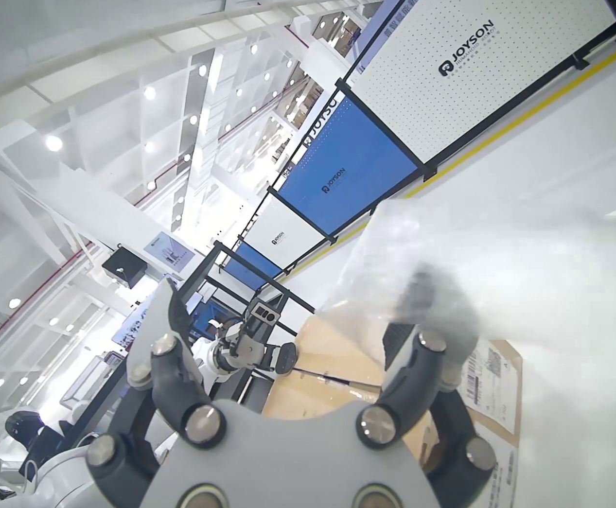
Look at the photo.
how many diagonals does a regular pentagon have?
a regular pentagon has five diagonals.
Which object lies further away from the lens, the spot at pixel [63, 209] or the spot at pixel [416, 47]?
The spot at pixel [63, 209].
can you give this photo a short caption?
robot gripper over packages in a bright industrial hall
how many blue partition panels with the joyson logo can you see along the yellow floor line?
there are two blue panels.
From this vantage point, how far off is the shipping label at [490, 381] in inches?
9 in.
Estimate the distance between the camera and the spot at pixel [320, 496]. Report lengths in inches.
2 in.
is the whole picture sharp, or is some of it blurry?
partly blurry, especially around the right gripper finger
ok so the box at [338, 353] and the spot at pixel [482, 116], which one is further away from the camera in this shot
The spot at pixel [482, 116].
